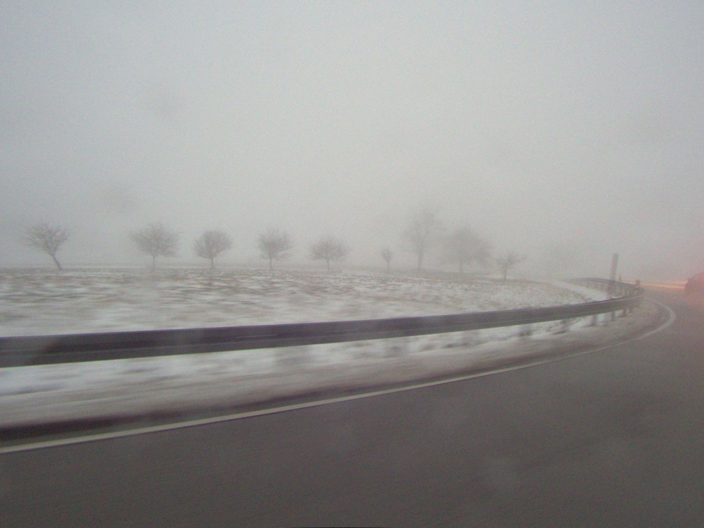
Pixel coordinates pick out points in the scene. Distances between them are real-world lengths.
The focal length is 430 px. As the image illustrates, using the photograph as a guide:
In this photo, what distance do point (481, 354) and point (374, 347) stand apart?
3.22m

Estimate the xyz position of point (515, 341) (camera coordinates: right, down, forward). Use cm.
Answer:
(334, 153, 892)

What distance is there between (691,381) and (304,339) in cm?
562

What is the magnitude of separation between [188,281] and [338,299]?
9284mm

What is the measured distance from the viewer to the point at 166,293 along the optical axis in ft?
57.0

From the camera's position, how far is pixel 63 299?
13757 mm

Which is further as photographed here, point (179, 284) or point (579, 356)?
point (179, 284)

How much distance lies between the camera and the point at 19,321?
30.2 ft

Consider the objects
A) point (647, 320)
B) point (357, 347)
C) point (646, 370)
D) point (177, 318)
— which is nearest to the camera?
point (646, 370)

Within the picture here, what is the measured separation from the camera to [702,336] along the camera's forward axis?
10.8 m

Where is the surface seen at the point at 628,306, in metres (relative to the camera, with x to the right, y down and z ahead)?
(10.74, 1.60, 17.05)

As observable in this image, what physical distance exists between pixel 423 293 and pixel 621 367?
1578 cm

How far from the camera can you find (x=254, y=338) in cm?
564

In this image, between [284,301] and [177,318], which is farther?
[284,301]

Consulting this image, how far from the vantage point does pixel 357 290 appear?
78.8ft

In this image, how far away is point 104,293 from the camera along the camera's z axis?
14.6m

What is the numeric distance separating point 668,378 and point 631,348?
2656 mm

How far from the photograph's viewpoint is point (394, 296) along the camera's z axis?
20.3 m

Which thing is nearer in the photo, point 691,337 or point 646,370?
point 646,370

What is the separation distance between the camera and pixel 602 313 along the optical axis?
12.4 metres

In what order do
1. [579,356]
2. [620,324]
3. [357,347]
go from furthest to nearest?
[620,324], [357,347], [579,356]

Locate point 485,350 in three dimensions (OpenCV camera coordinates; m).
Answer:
(2.44, 1.52, 8.00)

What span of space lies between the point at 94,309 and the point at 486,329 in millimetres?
11206
